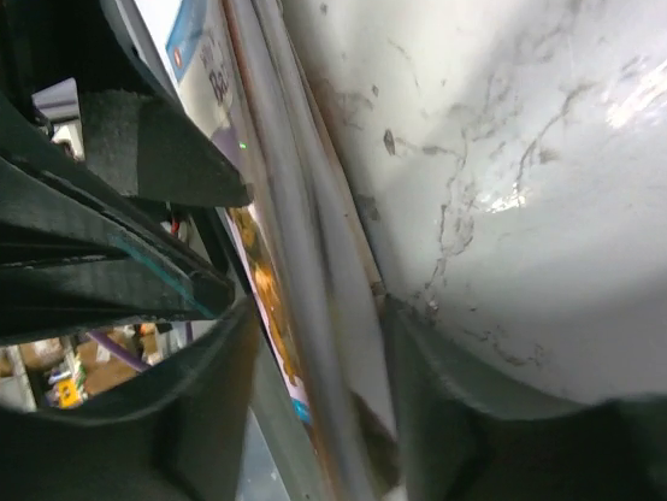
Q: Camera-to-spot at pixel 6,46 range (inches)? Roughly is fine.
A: 6 in.
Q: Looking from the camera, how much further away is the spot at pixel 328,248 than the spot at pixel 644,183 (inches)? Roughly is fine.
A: 3 in.
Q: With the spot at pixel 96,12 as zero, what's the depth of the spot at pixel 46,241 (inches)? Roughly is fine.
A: -2 in.
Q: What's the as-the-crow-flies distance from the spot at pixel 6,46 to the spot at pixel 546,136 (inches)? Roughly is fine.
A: 7 in.
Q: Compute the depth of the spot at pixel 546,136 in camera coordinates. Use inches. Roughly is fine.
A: 3 in.
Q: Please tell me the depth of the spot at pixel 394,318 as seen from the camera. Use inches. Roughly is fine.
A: 5 in.
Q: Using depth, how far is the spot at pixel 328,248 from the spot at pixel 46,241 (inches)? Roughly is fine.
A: 3 in.
